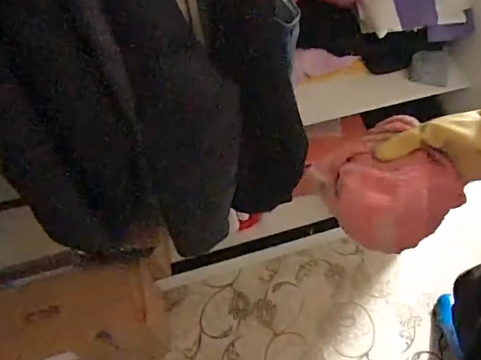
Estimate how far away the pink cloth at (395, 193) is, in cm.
50.5
